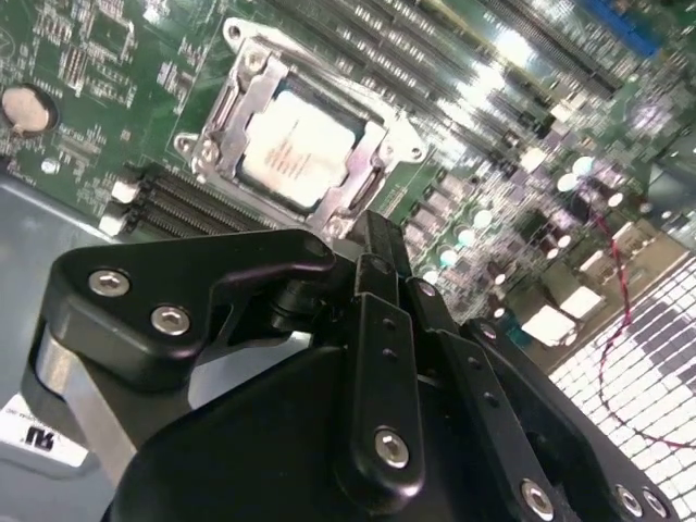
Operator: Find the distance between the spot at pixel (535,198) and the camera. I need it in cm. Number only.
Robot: 21.4
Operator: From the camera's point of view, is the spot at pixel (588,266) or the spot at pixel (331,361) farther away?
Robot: spot at pixel (588,266)
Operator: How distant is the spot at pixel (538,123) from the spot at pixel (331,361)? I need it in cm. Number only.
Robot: 15.2
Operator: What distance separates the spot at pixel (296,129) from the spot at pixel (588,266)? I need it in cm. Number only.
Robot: 15.8
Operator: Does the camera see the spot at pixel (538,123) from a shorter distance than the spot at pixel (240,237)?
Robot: no
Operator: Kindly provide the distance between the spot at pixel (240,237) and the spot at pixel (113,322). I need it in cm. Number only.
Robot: 3.9
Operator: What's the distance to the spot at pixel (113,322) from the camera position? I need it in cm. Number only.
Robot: 6.5
